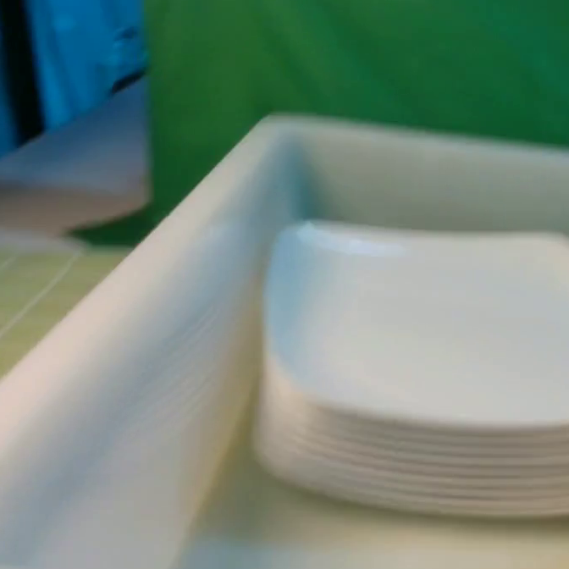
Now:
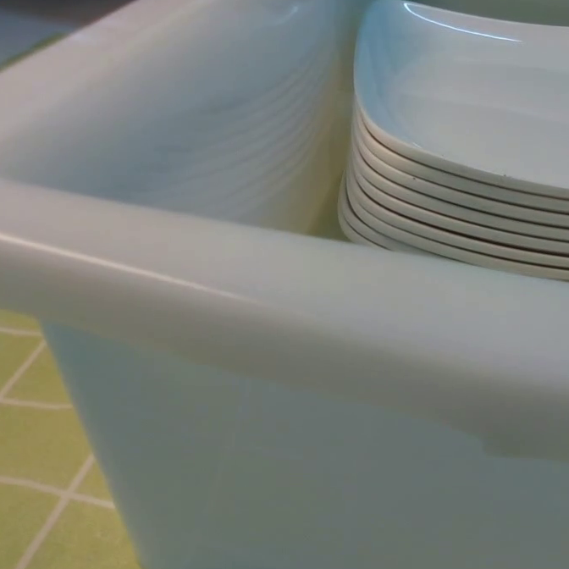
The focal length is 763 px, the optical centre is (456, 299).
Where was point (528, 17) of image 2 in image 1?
[427, 221]
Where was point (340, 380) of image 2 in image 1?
out of view
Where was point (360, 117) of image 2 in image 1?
[270, 363]
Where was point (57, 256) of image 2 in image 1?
out of view
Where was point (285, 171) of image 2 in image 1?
[202, 411]
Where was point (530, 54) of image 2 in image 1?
[427, 264]
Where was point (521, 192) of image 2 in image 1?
[412, 429]
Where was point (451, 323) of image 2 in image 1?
out of view
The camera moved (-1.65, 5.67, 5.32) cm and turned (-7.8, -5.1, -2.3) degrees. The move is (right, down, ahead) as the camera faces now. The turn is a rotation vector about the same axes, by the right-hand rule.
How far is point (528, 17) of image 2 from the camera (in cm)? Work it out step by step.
In image 1: (427, 221)
Lens distortion: small
Without the rotation = (427, 221) rotated by (7.8, 5.1, 2.3) degrees = (501, 114)
Disparity in y = 114 − 17 = 97 px
Pixels from centre = 114 − 299 = -185 px
Depth = (focal length × move down − pixels from centre × move ahead) / disparity = (763 × 5.67 − (-185) × 5.32) / 97 = (4326.21 − (-984.2)) / 97 = 5310.41 / 97 = 54.7 cm
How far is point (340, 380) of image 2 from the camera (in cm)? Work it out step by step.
In image 1: out of view, so can't triangulate
Estimated depth ≈ 12.2 cm
